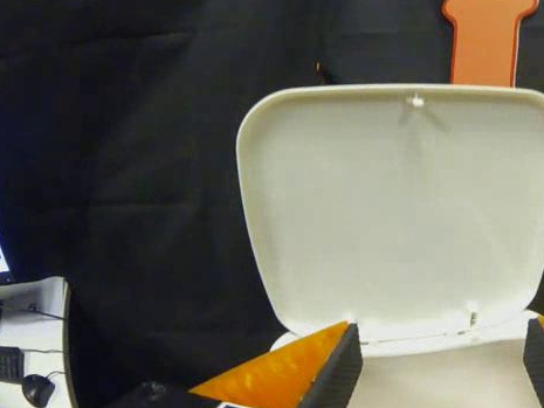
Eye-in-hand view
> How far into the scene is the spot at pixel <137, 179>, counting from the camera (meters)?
0.724 m
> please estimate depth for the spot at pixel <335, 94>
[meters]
0.166 m
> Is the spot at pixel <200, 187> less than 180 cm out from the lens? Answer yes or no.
yes
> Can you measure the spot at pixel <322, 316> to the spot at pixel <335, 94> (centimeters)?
15.3 cm
